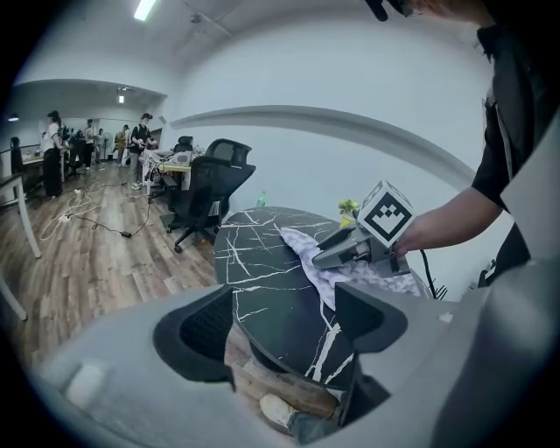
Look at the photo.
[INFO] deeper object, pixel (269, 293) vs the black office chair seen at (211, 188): the black office chair seen at (211, 188)
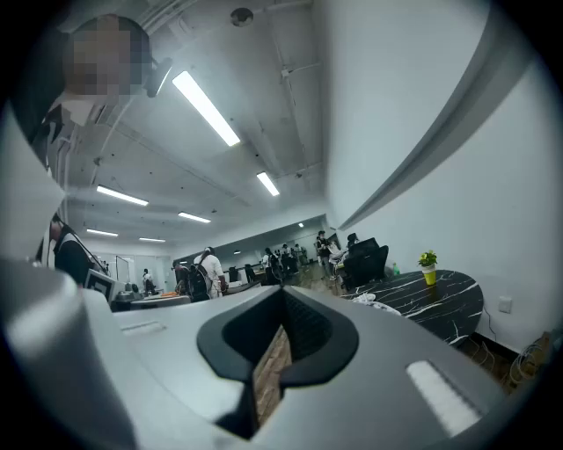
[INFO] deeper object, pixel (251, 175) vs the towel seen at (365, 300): pixel (251, 175)
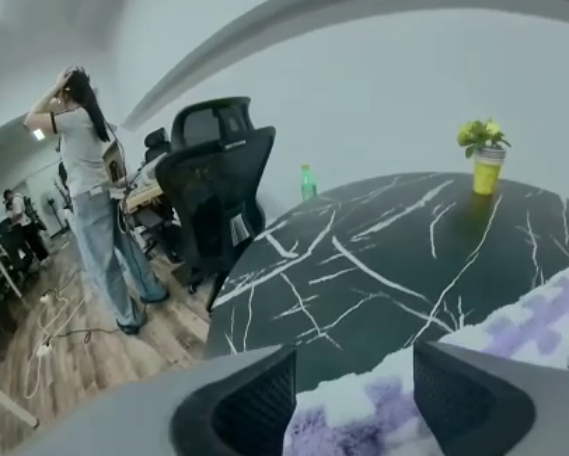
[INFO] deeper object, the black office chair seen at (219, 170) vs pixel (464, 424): the black office chair seen at (219, 170)
